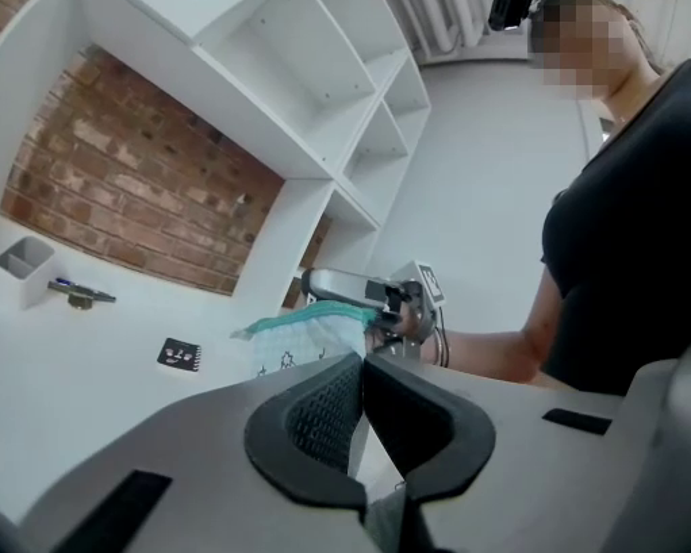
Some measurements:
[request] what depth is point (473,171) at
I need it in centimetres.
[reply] The depth is 76.5 cm.
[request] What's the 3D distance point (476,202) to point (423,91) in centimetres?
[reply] Estimated: 54.4 cm.
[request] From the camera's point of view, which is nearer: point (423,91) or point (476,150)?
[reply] The closer one is point (423,91).
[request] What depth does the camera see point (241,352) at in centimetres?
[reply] Approximately 50.3 cm.
